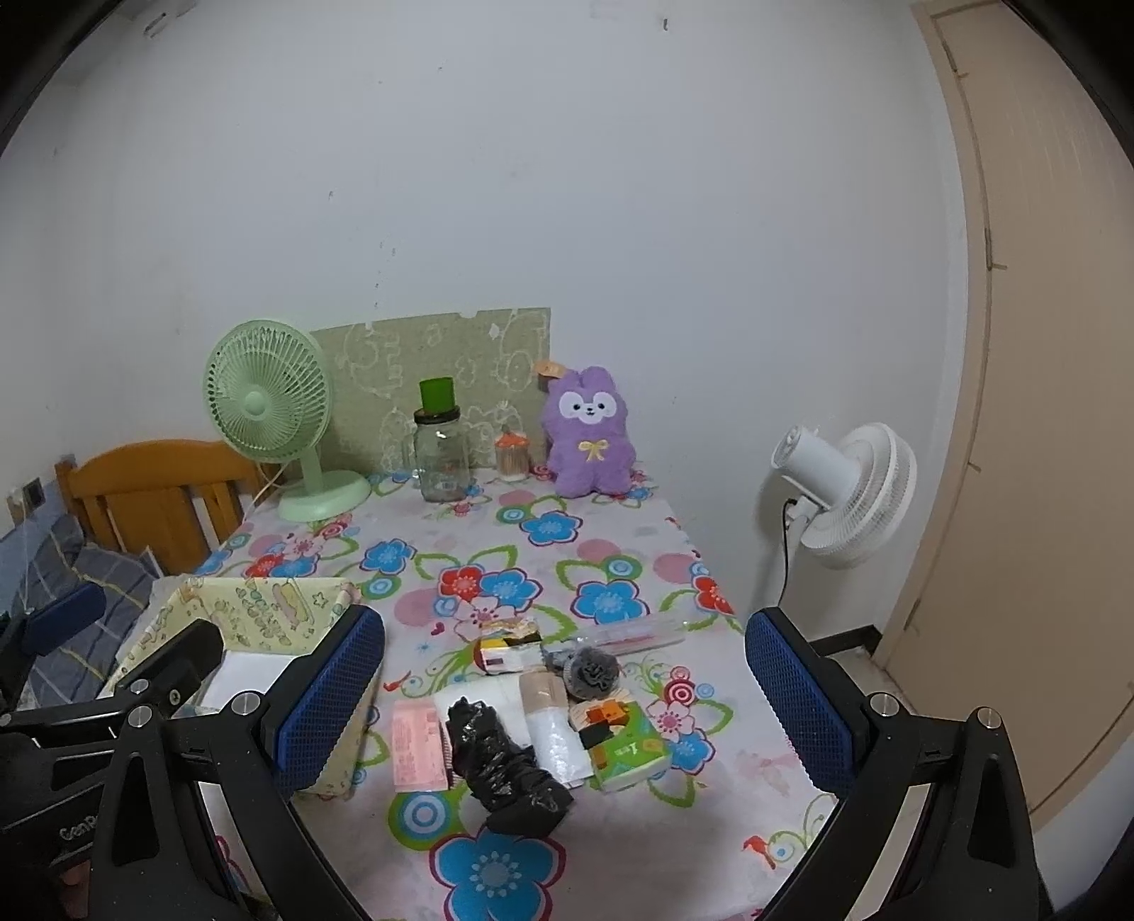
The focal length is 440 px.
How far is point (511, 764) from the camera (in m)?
0.241
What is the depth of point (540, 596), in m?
0.456
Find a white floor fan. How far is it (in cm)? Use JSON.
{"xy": [856, 484], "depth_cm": 64.8}
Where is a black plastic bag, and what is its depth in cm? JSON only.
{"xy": [525, 800], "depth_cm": 21.2}
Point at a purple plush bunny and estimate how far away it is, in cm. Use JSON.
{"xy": [592, 455], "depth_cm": 66.0}
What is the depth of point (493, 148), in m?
0.574
